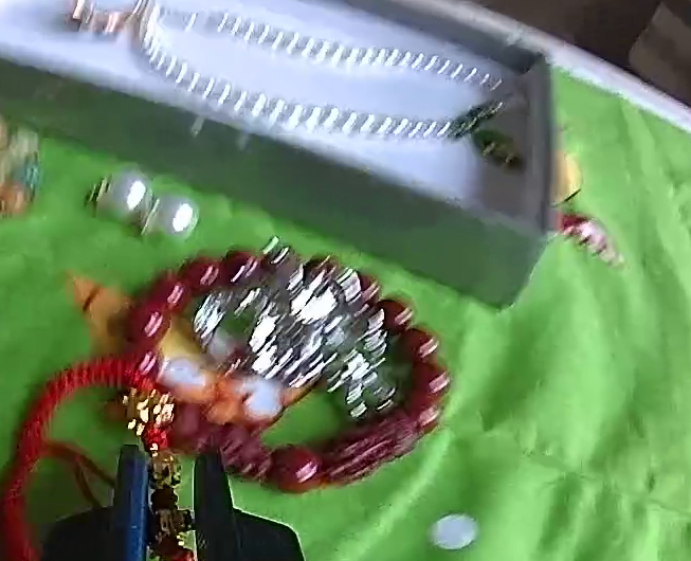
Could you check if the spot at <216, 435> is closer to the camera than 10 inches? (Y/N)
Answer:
Y
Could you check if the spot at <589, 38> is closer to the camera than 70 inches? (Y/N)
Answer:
Y
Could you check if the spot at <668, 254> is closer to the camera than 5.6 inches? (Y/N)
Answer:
N
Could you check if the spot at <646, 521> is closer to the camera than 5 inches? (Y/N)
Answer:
N
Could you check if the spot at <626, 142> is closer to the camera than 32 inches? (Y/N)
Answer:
Y
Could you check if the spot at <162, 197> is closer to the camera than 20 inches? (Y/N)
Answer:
Y
